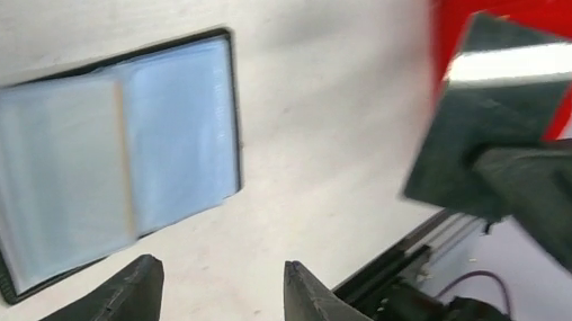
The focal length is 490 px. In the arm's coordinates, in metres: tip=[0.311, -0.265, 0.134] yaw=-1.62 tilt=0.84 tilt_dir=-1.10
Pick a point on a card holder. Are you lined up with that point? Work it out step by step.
Card holder: at (91, 151)
Going straight down, the gripper lands at: (52, 162)
Offset right in the image ≈ 0.020 m
Offset up in the image ≈ 0.000 m
Image right, in the arm's axes = (cos(yaw), sin(yaw)) = (cos(-1.62), sin(-1.62)) = (-0.049, -0.999)
Image up, in the arm's axes = (-sin(yaw), cos(yaw)) = (0.999, -0.049)
Move = offset right × image right + offset up × image up = 0.020 × (-0.049, -0.999) + 0.000 × (0.999, -0.049) = (-0.001, -0.020) m
Target = tip + move = (0.311, -0.265) + (-0.001, -0.020) = (0.310, -0.285) m
Distance to move = √((-0.001)² + (-0.020)²) = 0.02002 m
Lined up (within 0.02 m)? 0.02002 ≥ 0.02, so no
